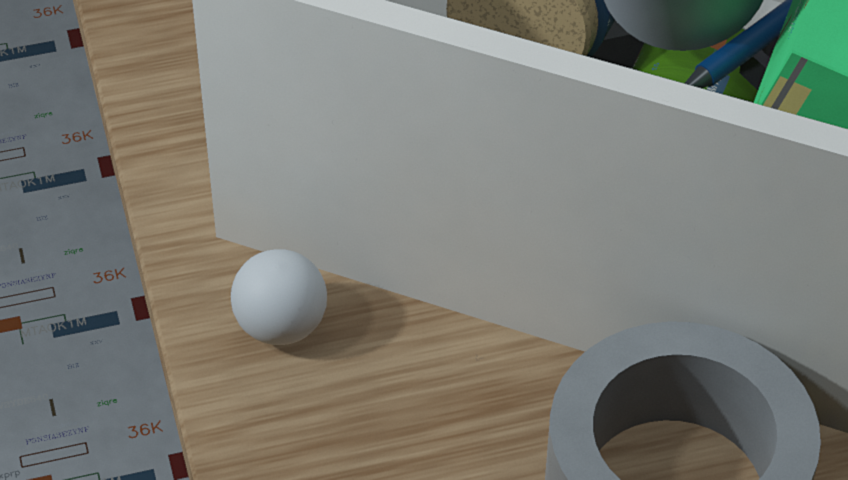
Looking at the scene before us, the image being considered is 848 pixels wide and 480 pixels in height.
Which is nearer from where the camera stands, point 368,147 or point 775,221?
point 775,221

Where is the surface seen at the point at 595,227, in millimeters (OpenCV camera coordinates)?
(72, -5, 965)

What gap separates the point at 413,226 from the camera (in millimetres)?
1011

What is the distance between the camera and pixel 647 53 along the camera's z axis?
3.515 ft

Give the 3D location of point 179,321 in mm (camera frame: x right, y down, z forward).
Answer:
(-111, 37, 1040)

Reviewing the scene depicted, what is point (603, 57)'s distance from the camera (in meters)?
1.127

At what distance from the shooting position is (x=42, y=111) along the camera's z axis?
219.6 centimetres

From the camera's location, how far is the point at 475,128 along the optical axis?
0.947 m

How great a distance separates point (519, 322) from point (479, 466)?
7.7 centimetres

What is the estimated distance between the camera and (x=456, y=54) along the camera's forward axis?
36.17 inches

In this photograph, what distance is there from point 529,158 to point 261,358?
0.542 feet

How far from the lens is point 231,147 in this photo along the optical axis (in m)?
1.018

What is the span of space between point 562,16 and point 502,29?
3.1 cm

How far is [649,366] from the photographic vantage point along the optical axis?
97.2 centimetres

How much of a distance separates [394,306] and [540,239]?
0.308 feet

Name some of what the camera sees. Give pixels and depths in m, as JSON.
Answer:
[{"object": "ball", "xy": [278, 297], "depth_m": 1.001}]

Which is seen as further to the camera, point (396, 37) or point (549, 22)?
point (549, 22)

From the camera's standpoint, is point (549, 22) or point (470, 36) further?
point (549, 22)
